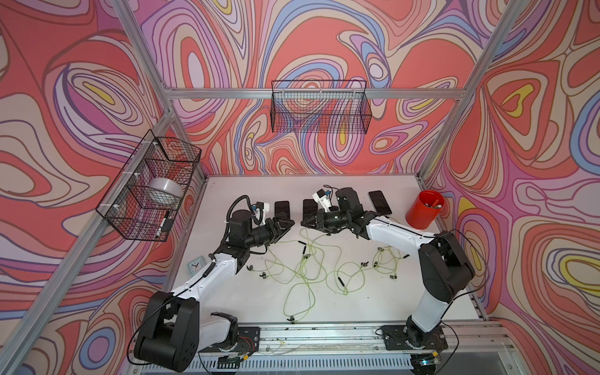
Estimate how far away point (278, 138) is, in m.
1.100
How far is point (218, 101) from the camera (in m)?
0.956
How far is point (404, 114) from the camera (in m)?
1.013
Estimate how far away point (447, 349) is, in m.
0.732
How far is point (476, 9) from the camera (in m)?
0.726
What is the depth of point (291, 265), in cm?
90.5
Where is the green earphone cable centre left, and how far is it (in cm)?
(297, 319), 79.6 cm
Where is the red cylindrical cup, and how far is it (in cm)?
(428, 204), 101.3 cm
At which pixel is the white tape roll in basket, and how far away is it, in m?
(168, 185), 0.753 m
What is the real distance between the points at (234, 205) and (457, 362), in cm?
81.6
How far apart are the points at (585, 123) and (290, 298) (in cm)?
94.0
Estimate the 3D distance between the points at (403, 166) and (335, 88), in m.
0.592
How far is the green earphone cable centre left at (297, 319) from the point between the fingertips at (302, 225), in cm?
32.6
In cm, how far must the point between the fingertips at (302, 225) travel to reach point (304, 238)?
16.1
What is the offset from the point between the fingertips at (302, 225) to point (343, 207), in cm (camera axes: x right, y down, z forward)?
13.2, -7.0, -10.6
